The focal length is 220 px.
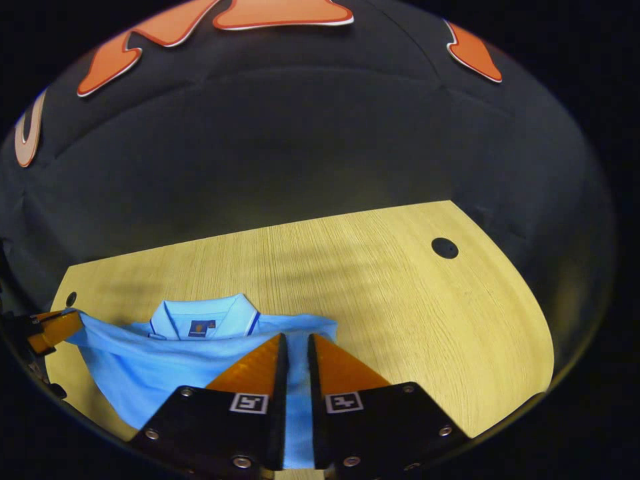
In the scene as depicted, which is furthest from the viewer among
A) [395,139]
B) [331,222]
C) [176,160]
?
[331,222]

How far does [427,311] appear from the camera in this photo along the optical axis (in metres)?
0.247

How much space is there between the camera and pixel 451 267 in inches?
11.89

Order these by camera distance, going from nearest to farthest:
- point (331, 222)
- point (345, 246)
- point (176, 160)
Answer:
point (176, 160) < point (345, 246) < point (331, 222)

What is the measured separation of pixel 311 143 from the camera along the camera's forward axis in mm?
251

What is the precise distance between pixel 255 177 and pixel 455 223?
39.4 cm

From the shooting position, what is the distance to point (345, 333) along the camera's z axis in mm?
232

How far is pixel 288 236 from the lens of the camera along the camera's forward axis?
0.364 meters

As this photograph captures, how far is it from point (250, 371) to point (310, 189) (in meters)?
0.287

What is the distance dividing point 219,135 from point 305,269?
240mm

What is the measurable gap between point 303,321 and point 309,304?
3.2 cm

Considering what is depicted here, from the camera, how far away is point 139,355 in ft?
0.485

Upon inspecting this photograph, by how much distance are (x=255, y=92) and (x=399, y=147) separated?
0.215m

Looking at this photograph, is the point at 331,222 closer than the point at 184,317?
No

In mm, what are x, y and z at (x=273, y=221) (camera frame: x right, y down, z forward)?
(-81, -38, 366)

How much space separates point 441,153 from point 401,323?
306 mm

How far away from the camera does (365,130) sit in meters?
0.246

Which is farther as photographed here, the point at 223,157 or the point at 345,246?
the point at 345,246

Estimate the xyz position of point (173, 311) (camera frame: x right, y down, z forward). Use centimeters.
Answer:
(-20.7, 11.8, 23.7)

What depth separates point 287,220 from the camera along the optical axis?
0.371 metres

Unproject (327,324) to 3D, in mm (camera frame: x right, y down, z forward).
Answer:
(11, 112, 234)

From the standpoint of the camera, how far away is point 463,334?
21.3 centimetres
